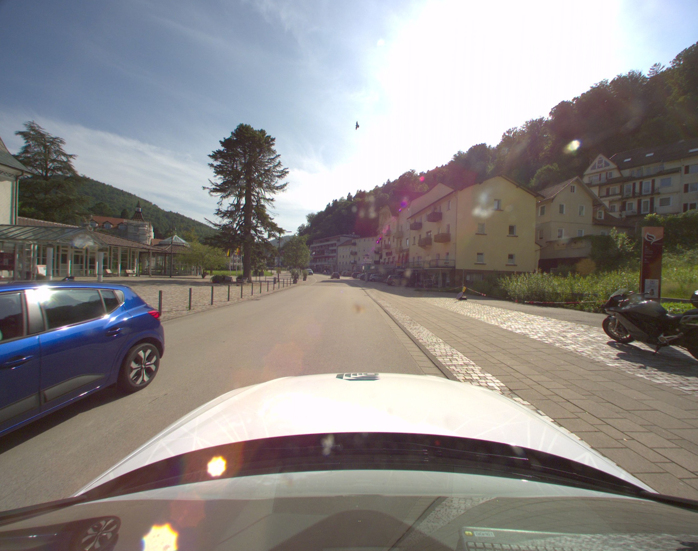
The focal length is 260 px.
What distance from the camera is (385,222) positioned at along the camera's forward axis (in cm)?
6757

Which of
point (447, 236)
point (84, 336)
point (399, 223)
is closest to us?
point (84, 336)

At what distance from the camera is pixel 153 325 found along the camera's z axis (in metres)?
3.70

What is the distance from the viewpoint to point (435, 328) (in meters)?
7.57

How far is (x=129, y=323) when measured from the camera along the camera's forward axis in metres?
3.39

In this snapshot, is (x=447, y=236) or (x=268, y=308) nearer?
(x=268, y=308)

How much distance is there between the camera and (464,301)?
50.3 ft

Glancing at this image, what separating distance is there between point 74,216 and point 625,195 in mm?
88556

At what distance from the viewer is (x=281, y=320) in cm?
890

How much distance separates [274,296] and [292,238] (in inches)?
941

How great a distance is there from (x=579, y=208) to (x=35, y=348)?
5174 cm

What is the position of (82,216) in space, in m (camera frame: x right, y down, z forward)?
(-42.85, -8.92, 41.26)

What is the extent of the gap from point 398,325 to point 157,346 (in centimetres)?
596

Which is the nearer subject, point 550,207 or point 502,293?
point 502,293

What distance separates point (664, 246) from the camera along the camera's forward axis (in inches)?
1155

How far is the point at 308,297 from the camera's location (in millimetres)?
17209

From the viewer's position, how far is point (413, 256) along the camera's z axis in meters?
47.4

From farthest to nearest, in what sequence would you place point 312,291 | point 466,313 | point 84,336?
1. point 312,291
2. point 466,313
3. point 84,336

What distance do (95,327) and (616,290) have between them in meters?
9.01

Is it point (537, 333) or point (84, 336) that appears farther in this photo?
point (537, 333)

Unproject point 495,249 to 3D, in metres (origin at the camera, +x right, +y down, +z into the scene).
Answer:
(17.97, -3.06, 33.24)

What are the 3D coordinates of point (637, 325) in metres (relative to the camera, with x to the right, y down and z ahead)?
(5.66, 1.02, 5.20)

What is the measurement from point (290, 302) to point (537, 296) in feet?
48.3
